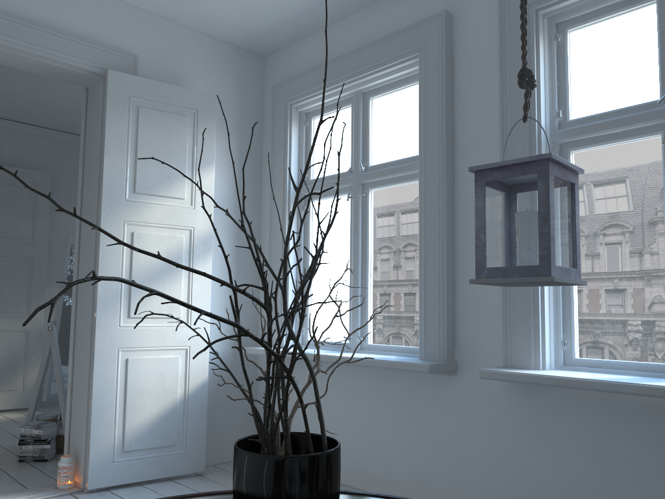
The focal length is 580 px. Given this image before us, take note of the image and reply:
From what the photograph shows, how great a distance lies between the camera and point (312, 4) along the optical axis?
11.3 feet

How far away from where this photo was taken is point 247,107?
13.2 feet

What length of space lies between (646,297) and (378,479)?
1659 millimetres

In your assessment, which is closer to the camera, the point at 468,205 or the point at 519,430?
the point at 519,430

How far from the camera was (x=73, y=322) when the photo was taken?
3.40m

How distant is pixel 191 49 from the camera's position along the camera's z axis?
374 cm

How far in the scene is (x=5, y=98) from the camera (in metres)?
5.06

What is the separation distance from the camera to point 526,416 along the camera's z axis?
2.54 metres

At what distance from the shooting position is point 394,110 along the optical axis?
3337 mm

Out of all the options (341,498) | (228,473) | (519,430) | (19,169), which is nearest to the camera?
(341,498)

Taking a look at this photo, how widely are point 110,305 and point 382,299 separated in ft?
5.01

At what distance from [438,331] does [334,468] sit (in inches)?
78.1

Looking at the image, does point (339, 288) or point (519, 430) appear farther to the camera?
point (339, 288)

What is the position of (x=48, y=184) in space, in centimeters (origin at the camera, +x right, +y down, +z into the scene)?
(-286, -76, 579)

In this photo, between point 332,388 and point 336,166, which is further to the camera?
point 336,166

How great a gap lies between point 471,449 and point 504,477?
0.19m

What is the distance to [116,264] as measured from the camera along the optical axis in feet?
10.6

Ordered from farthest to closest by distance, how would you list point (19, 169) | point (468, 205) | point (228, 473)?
1. point (19, 169)
2. point (228, 473)
3. point (468, 205)

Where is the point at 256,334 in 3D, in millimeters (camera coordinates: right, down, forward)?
(-523, 518, 3984)

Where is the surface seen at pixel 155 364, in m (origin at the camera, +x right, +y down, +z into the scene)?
(-1.02, 0.60, 3.33)

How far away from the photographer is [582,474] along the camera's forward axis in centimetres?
236

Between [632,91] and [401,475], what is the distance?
213cm

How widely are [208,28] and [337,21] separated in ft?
2.77
